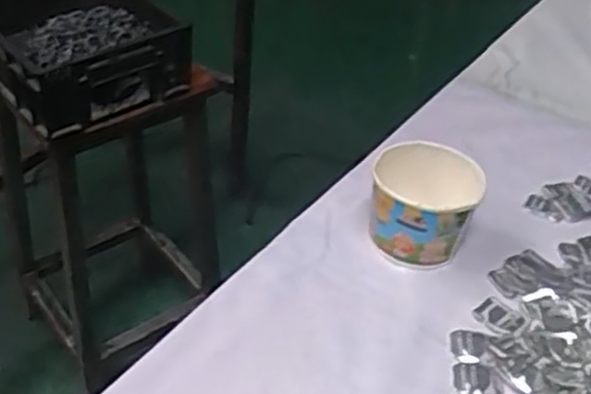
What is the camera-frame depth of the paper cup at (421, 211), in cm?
63.8
